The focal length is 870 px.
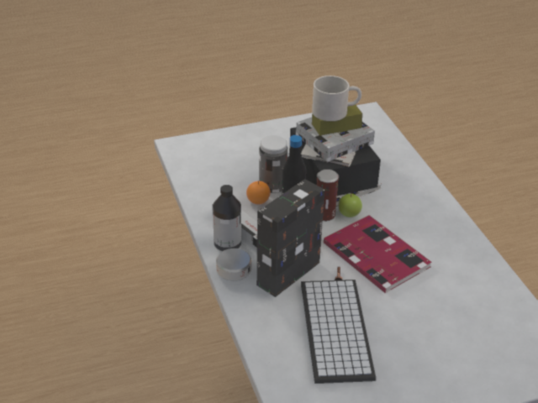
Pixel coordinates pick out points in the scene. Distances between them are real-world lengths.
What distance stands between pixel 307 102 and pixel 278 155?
182.6 cm

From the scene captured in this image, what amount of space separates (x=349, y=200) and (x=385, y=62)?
227.0 cm

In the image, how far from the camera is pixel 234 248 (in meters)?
2.11

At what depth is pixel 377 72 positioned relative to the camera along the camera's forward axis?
4.28 m

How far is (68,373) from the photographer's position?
108.58 inches

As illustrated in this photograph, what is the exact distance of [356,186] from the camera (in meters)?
2.31

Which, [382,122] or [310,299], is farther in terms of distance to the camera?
[382,122]

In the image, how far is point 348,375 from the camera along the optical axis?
6.004 feet

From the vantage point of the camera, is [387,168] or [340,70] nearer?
[387,168]

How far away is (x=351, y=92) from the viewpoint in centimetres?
412.7

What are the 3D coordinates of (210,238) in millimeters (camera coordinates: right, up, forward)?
(-147, -94, 2190)

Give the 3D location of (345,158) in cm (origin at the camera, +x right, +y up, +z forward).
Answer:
(19.8, 11.3, 226.7)

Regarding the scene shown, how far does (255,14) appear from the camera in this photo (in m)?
4.76

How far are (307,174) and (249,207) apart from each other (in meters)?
0.18

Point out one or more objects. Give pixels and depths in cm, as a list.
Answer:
- box (289, 237): 195.6 cm
- mug (332, 97): 219.6 cm

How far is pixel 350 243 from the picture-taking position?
215.8cm

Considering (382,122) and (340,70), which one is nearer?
(382,122)

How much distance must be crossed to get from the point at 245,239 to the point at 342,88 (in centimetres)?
47.1
